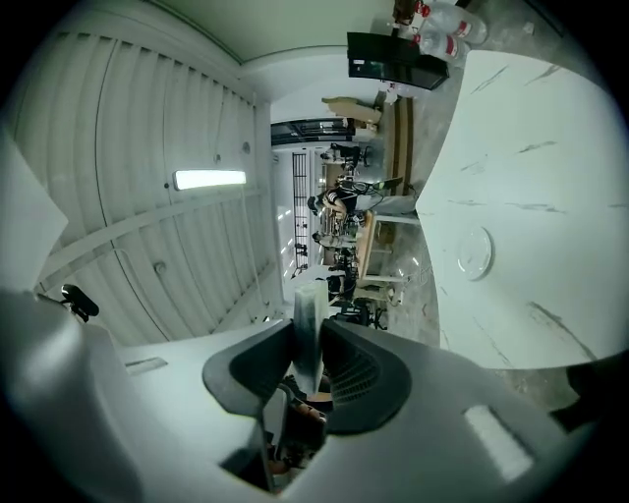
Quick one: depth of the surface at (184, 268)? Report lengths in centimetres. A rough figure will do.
About 156 centimetres.
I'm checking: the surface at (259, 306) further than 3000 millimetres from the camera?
Yes.
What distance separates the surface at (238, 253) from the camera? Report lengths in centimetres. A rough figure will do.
About 274 centimetres.
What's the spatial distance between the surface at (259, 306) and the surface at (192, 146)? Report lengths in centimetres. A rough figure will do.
About 365 centimetres.
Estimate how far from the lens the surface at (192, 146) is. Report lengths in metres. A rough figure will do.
About 1.39 metres.
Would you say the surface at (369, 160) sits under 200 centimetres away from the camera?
No.
